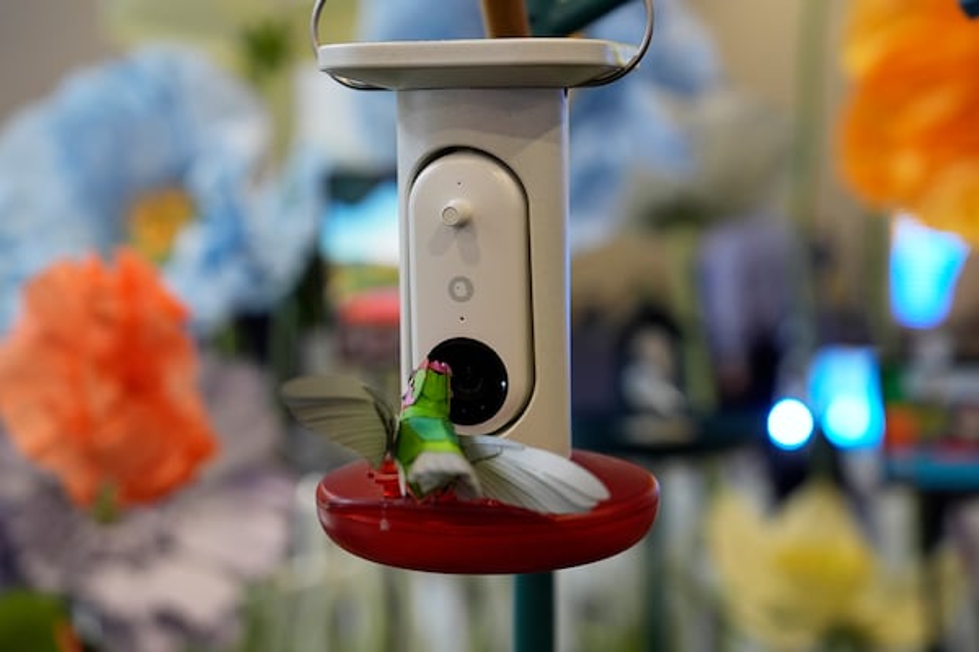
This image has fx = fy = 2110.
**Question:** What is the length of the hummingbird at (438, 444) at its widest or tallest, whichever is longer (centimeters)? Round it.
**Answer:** I make the hummingbird at (438, 444) about 16 cm.

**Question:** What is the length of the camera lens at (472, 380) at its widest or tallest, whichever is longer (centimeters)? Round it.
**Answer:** I make the camera lens at (472, 380) about 4 cm.

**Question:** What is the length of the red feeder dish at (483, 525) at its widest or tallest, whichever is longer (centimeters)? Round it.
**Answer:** I make the red feeder dish at (483, 525) about 16 cm.

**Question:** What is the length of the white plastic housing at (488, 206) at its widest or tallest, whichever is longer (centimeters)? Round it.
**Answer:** I make the white plastic housing at (488, 206) about 21 cm.

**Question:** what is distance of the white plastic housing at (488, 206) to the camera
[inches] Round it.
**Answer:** It's about 42 in away.

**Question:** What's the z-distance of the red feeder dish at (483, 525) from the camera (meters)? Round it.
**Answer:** It's 0.99 m away.

